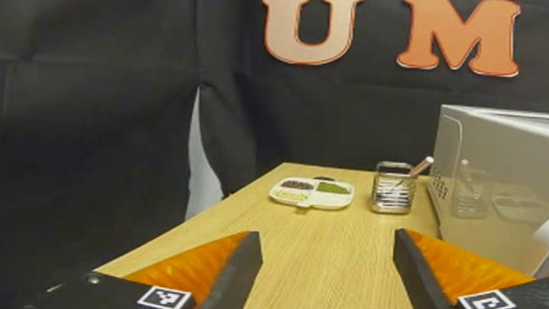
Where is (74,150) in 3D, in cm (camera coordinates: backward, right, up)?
(-67.5, -49.6, -0.7)

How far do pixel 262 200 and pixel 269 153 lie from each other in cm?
49.5

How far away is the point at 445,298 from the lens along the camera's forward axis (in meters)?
0.088

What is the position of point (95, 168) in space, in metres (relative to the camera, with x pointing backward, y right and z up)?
(-0.746, -0.474, -0.058)

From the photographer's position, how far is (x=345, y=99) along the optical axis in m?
0.906

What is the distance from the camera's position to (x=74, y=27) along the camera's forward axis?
23.44 inches

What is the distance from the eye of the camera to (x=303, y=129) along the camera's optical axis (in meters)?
0.986

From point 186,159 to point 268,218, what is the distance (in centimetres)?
66.8

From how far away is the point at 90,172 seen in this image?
731 millimetres

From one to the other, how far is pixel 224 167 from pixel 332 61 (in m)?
0.582

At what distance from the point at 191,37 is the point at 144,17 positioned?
0.250 m

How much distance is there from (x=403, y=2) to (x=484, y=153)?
26.67 inches

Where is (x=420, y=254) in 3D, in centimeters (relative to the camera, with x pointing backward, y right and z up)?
(-12.5, 6.3, -5.3)

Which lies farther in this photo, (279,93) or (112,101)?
(279,93)

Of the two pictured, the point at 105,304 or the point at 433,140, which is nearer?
the point at 105,304

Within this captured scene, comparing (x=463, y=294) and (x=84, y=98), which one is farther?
(x=84, y=98)

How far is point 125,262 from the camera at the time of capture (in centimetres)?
34.1

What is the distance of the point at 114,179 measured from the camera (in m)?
0.812

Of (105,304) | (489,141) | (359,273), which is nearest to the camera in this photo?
(105,304)

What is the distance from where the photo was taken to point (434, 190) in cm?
59.1

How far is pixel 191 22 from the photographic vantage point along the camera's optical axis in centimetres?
102.1

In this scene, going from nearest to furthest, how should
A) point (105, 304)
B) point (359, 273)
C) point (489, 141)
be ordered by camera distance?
point (105, 304) → point (489, 141) → point (359, 273)

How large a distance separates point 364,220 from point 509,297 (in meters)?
0.500
